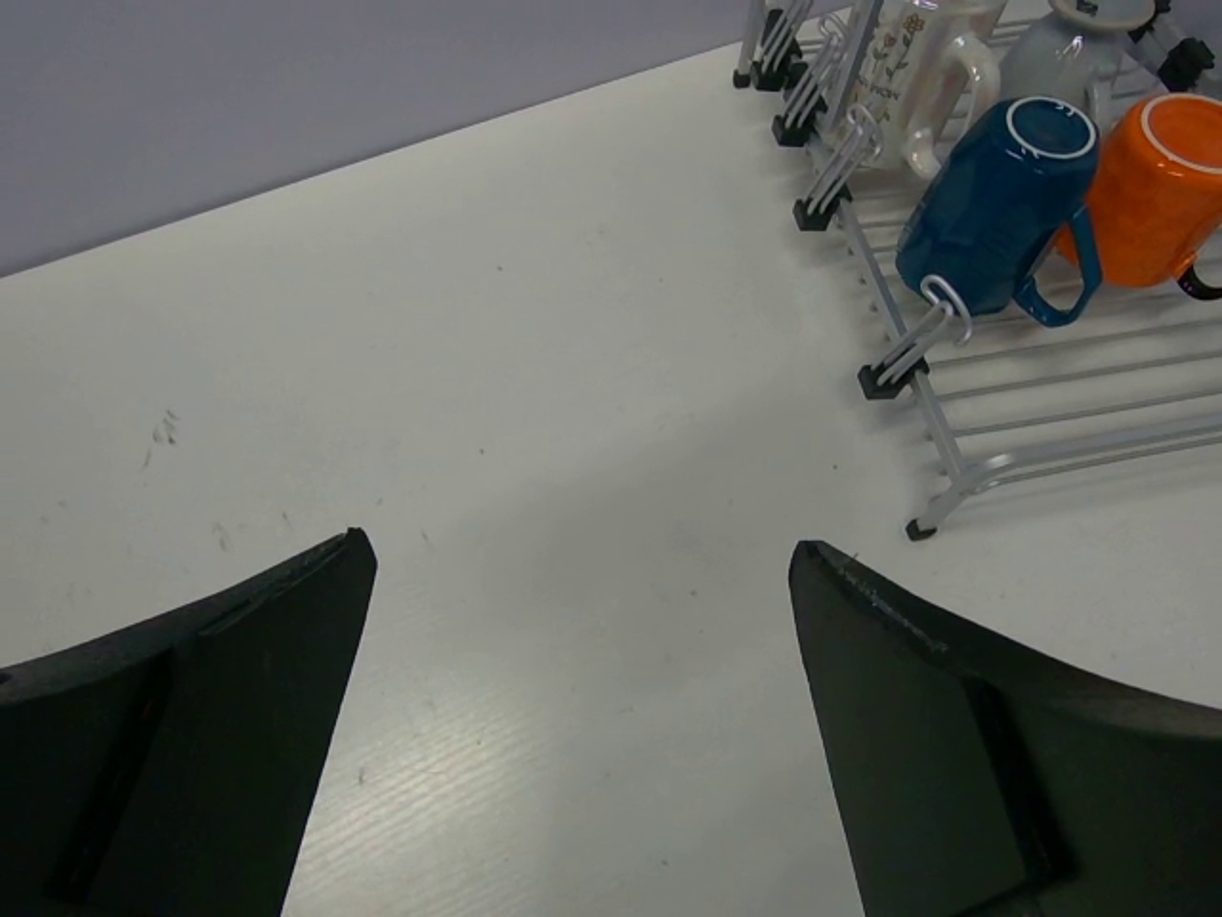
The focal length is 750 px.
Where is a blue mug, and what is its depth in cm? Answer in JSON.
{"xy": [1012, 182], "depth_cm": 39.6}
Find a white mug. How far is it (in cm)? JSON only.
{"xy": [927, 52], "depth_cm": 45.0}
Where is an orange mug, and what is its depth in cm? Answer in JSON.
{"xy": [1156, 191], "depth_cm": 43.4}
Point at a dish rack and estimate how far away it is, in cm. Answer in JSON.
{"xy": [1020, 400], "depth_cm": 50.5}
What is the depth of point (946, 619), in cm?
10.0
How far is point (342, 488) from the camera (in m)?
0.463
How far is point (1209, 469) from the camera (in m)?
0.488
